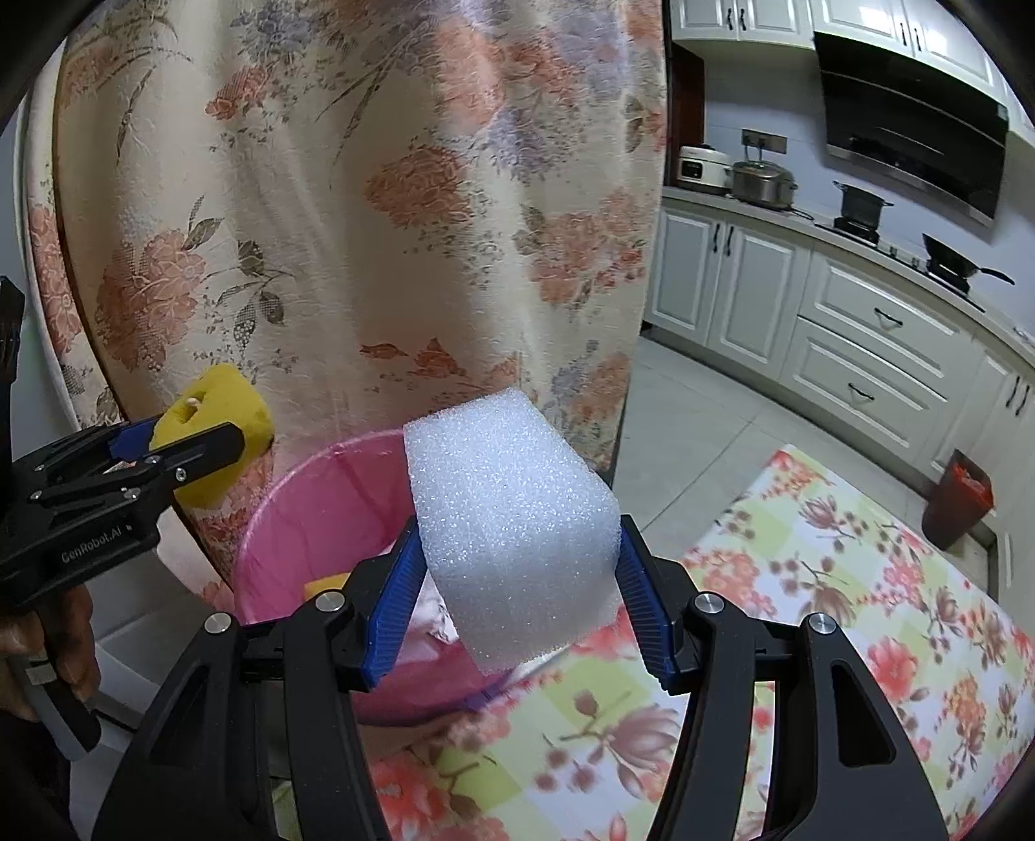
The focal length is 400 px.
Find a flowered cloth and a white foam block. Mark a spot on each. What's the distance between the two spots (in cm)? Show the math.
Flowered cloth: pixel (569, 757), depth ≈ 19.4 cm
White foam block: pixel (519, 524), depth ≈ 10.1 cm
Gap across the image ≈ 19.5 cm
Depth gap = 19.4 - 10.1 = 9.3 cm
Total distance = √(gap across the image² + depth gap²) = √(19.5² + 9.3²) = 21.6 cm
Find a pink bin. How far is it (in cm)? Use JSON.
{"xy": [343, 506], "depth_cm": 35.8}
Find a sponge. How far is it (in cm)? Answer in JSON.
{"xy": [220, 395], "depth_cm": 15.2}
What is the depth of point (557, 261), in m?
0.400
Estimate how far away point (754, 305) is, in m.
1.376
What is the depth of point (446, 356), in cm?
34.9
